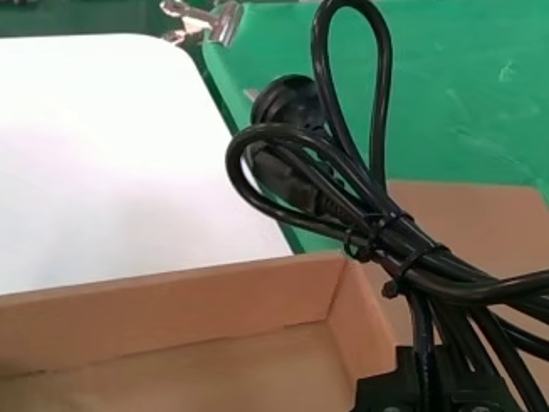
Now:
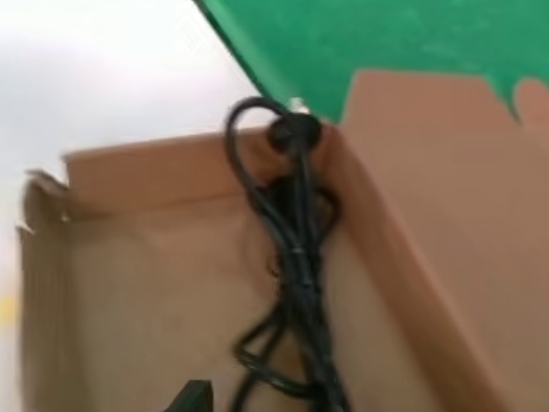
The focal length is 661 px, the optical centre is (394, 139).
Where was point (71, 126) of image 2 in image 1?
[14, 229]
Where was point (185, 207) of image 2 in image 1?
[145, 363]
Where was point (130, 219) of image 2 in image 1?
[68, 380]
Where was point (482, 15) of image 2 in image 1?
[532, 99]
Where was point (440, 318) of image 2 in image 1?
out of view
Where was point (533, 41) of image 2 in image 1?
out of view
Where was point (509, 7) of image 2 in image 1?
out of view
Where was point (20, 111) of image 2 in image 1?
out of view
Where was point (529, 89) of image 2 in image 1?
out of view
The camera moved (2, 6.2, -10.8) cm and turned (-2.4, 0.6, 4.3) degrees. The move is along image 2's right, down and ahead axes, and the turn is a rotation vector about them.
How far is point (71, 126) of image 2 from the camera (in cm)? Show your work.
Match in image 1: (14, 229)
Lens distortion: small
Corrected for the turn = (14, 229) rotated by (2.4, -0.6, -4.3) degrees = (14, 230)
Parallax in y = 230 - 126 = 104 px
Pixels from centre = 230 - 139 = 91 px
Depth = (focal length · move down - pixels from centre · move ahead) / parallax = (661 · 6.2 - 91 · (-10.8)) / 104 = (4098.2 - (-982.8)) / 104 = 5081 / 104 = 48.9 cm
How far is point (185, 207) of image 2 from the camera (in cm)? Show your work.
Match in image 1: (145, 363)
Lens distortion: small
Corrected for the turn = (145, 363) rotated by (2.4, -0.6, -4.3) degrees = (157, 351)
Parallax in y = 351 - 207 = 144 px
Pixels from centre = 351 - 139 = 212 px
Depth = (focal length · move down - pixels from centre · move ahead) / parallax = (661 · 6.2 - 212 · (-10.8)) / 144 = (4098.2 - (-2289.6)) / 144 = 6387.8 / 144 = 44.4 cm
